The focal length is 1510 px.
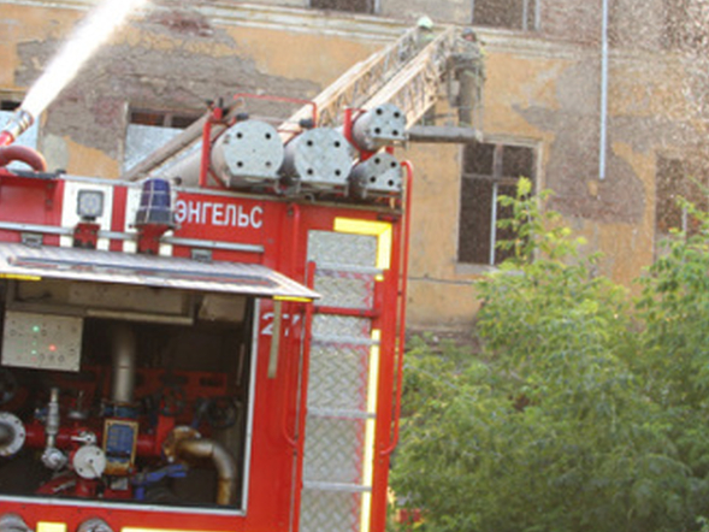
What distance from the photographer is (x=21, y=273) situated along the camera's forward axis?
609 centimetres

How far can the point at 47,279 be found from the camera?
6913mm

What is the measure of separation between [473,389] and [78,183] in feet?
12.4

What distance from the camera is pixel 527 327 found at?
32.4ft

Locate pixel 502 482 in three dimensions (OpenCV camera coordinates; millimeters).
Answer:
(919, 1342, 9610)

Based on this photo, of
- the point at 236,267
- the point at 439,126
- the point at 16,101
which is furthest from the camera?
the point at 16,101

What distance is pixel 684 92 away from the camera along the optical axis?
66.4ft

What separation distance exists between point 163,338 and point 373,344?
1088mm

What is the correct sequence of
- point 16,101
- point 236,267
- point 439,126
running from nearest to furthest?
point 236,267 < point 439,126 < point 16,101

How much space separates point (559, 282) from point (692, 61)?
1096 cm

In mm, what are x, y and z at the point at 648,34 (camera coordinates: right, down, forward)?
(3916, -3094, 20182)

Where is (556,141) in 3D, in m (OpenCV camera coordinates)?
(2.67, -1.65, 20.02)

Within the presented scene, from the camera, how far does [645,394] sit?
968 cm

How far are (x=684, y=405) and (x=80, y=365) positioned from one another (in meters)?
4.19

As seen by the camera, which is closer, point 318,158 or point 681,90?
point 318,158

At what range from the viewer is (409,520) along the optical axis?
10.6 meters

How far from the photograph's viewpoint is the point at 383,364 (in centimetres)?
743

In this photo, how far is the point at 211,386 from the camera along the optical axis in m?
7.69

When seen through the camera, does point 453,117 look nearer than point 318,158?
No

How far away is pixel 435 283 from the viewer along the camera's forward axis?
1951 centimetres

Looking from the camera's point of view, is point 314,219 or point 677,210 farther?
point 677,210

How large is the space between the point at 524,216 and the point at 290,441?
13.0 feet

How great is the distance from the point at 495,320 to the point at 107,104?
1019 centimetres
